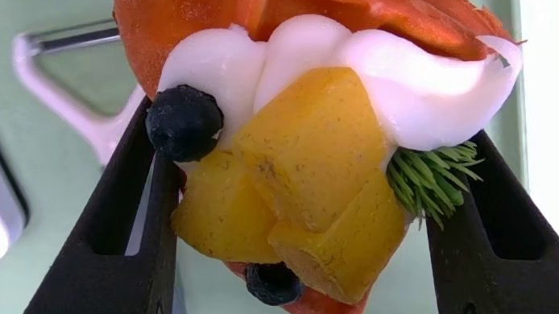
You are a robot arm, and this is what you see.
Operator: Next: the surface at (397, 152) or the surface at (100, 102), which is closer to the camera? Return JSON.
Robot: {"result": "surface at (397, 152)"}
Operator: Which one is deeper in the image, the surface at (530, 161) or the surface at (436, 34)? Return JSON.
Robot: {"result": "surface at (530, 161)"}
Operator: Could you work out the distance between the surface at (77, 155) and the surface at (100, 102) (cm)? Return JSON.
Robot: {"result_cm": 2.8}
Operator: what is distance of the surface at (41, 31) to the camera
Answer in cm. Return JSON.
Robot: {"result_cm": 20.6}
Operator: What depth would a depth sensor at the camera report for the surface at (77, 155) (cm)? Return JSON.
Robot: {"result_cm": 22.4}
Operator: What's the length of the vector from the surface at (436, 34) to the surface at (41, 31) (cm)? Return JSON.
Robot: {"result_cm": 17.0}
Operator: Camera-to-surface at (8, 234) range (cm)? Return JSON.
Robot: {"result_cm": 21.2}
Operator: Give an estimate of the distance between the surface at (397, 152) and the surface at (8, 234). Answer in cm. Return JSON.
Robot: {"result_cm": 18.0}
